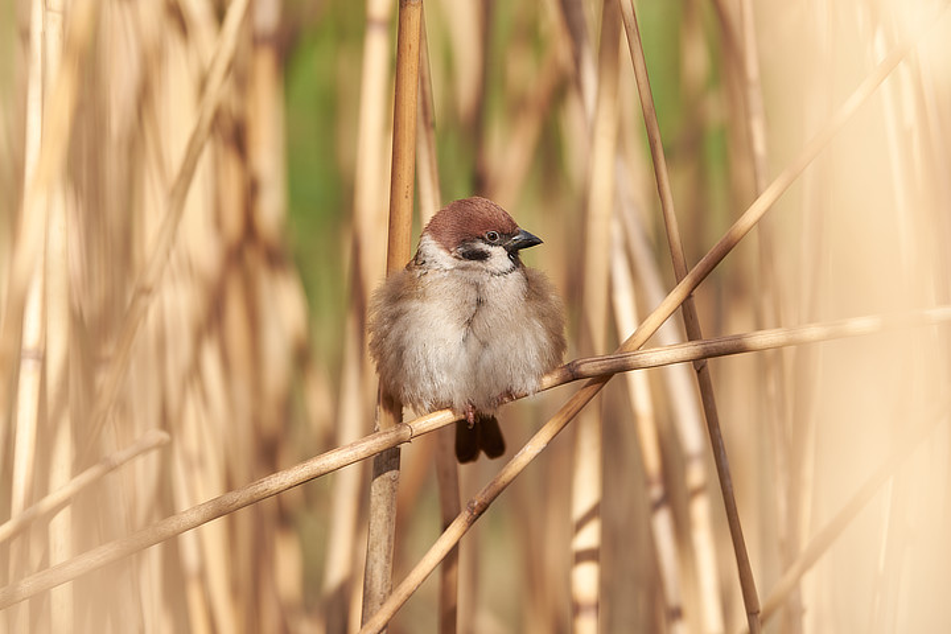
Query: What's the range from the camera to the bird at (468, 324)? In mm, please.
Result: 493 millimeters
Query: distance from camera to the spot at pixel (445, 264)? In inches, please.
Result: 19.9 inches
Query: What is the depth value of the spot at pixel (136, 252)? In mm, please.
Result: 516 millimeters
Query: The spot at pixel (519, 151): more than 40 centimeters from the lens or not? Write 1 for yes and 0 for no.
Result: 1
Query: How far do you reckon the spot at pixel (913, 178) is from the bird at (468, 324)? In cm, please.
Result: 16.1 centimeters
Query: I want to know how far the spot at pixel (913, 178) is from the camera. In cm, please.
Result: 50.9 centimeters
